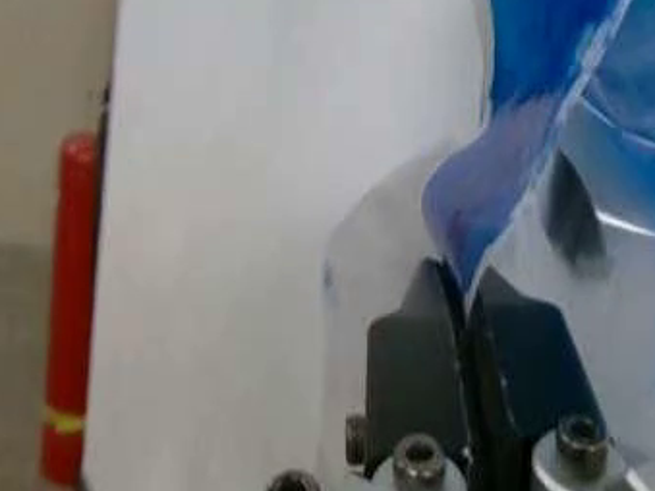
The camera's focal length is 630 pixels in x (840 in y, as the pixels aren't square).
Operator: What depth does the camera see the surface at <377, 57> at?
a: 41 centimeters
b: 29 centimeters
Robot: a
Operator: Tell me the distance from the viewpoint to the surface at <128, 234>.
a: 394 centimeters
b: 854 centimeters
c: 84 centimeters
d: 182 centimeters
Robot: c
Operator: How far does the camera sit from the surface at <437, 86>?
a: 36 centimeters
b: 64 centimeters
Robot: a
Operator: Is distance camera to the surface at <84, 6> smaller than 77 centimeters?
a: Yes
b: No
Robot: b
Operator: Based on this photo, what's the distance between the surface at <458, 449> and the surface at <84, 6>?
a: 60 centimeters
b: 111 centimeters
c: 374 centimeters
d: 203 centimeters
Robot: d
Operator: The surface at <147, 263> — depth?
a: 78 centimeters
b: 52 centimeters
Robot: a
